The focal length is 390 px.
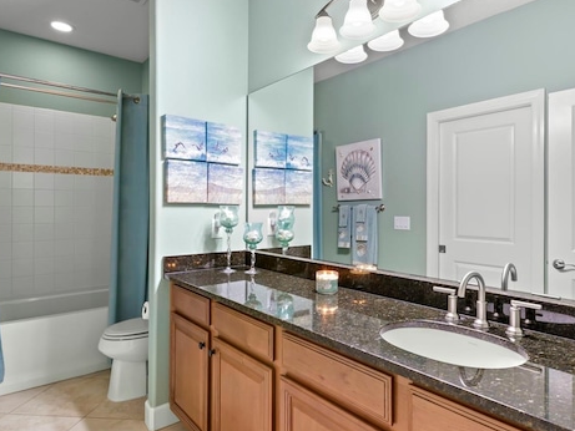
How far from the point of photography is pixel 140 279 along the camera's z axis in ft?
9.87

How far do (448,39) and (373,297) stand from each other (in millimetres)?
1071

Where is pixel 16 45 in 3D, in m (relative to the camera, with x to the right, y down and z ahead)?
(-2.23, -1.41, 3.31)

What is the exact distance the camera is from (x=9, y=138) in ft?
11.1

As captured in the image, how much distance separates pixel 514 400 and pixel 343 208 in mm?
1261

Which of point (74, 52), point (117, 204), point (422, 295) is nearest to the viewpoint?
point (422, 295)

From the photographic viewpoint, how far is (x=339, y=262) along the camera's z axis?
1915 mm

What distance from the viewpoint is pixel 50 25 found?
3.15 m

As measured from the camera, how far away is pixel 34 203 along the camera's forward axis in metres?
3.49

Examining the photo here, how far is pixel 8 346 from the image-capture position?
276 cm

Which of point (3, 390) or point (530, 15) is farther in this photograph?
point (3, 390)

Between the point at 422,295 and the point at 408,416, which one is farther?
the point at 422,295

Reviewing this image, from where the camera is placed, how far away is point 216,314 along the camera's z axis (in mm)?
1770

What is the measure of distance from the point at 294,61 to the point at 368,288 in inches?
52.6

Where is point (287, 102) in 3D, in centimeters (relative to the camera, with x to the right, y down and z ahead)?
(0, -68, 231)

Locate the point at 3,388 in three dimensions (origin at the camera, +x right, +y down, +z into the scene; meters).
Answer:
(-1.87, 1.14, 2.74)

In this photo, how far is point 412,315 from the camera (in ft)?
4.45

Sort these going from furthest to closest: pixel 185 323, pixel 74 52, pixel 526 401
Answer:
pixel 74 52
pixel 185 323
pixel 526 401

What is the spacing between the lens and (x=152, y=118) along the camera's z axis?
2.28 metres

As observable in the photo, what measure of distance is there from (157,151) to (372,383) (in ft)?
5.84

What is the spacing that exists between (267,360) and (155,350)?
1.15 m

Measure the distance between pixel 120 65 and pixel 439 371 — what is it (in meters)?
3.98

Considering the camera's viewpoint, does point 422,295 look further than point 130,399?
No
